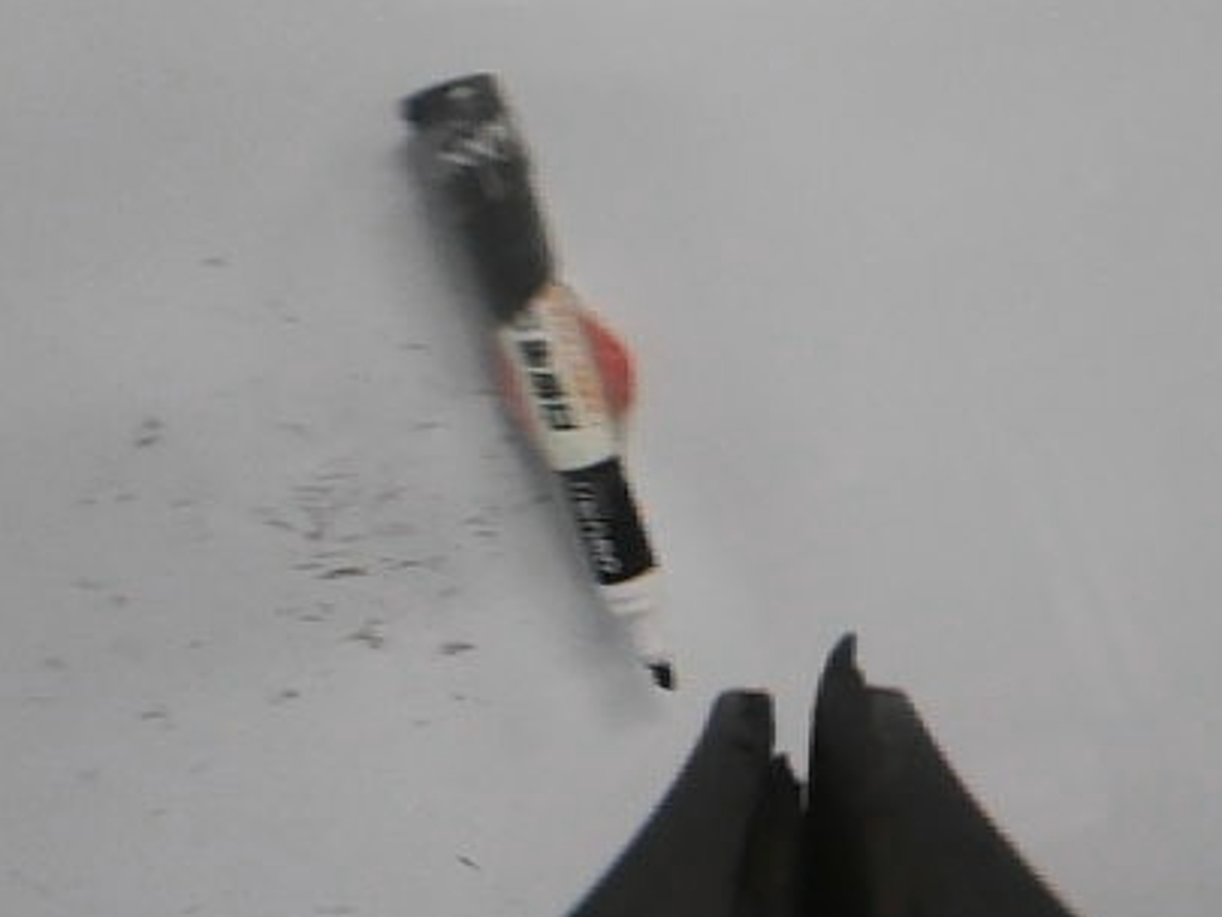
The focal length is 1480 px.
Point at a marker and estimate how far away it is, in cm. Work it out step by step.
Position in the image: (559, 360)
Opposite edges: (460, 79), (674, 682)
Span in the image = √((674 - 460)² + (682 - 79)²) = 640 px
Real span ≈ 14.2 cm
Distance from the camera = focal length × real span / span in the image = 1480 × 14.2 / 640 = 32.8 cm
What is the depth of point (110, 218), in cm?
31.5
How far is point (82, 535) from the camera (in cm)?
33.1
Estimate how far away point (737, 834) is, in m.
0.097
